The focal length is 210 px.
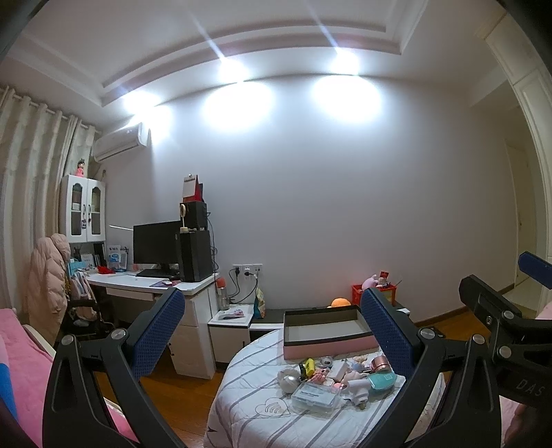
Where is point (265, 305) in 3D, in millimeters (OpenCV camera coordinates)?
(-48, 655, 1689)

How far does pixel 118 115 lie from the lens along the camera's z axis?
1.833 m

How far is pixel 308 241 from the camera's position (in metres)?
1.664

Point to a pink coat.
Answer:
[48, 272]

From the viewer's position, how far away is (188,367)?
1.207m

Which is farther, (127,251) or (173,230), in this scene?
(127,251)

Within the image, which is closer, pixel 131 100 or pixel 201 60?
pixel 201 60

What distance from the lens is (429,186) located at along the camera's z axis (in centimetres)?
155.9

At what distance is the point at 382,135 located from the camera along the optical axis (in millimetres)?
1615

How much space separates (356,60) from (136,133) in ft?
7.538

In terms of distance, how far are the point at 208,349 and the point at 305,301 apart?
2.813 feet

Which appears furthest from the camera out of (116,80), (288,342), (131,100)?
(131,100)

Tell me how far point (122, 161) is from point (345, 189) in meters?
2.341

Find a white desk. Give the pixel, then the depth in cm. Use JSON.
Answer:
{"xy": [127, 281], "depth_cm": 140.1}

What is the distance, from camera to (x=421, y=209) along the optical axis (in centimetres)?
156.6

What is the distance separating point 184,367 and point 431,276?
2.241 meters

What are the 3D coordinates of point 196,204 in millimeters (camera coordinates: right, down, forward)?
(-542, -161, 1480)

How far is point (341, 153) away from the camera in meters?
1.652

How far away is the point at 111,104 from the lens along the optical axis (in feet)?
5.158
